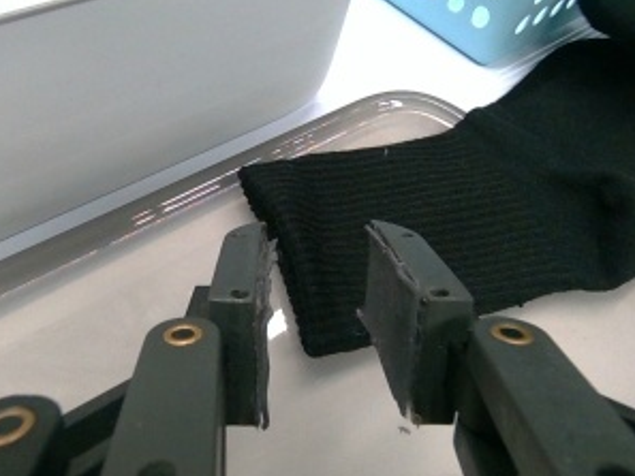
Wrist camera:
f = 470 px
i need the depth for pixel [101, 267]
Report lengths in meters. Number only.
0.145

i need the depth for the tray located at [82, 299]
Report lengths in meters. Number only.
0.138

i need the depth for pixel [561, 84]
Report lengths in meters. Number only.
0.235

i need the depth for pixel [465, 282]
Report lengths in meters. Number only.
0.155

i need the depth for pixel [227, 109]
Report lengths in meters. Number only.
0.165

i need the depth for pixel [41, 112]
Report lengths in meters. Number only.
0.114

